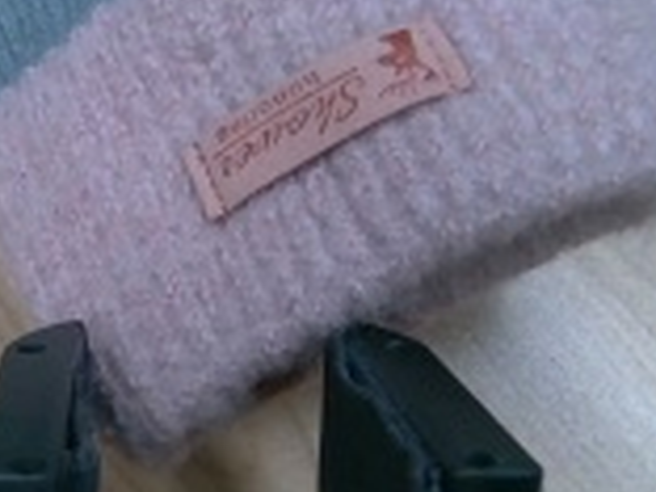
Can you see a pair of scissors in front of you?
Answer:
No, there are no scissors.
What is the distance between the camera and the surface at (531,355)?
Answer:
13.8 centimetres
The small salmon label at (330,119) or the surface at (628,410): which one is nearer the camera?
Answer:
The small salmon label at (330,119)
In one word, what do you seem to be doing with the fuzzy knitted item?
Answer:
Grasping
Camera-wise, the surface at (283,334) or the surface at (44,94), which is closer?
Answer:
The surface at (283,334)
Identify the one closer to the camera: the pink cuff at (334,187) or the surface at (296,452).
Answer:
The pink cuff at (334,187)
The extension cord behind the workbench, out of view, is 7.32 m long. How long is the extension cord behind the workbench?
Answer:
The extension cord is 7.32 m long.
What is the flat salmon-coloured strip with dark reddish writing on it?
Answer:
A sewn-on fabric label
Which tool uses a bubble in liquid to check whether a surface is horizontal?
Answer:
A spirit level
